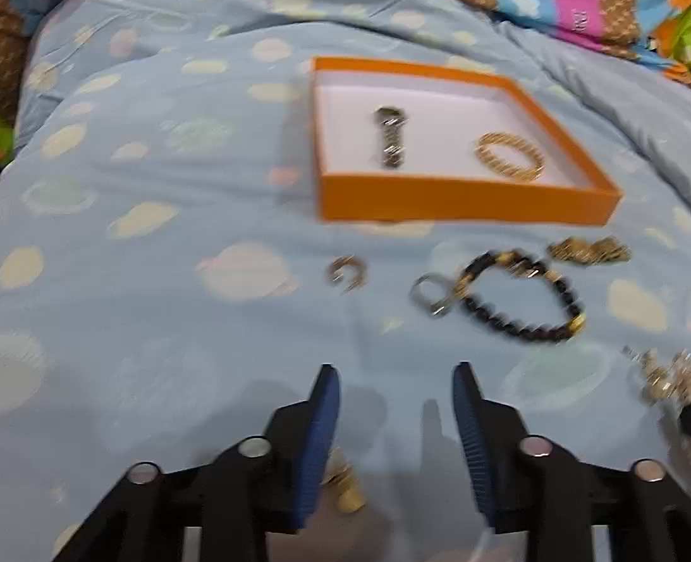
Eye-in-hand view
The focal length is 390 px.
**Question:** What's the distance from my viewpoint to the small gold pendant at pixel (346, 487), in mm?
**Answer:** around 126 mm

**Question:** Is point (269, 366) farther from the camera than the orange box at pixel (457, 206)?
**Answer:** nope

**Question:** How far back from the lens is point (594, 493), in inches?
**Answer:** around 2.4 in

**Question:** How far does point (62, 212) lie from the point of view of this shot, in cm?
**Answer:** around 20.4 cm

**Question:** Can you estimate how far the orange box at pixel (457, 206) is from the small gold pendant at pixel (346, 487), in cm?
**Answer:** around 15.8 cm

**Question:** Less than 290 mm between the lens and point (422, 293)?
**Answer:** yep

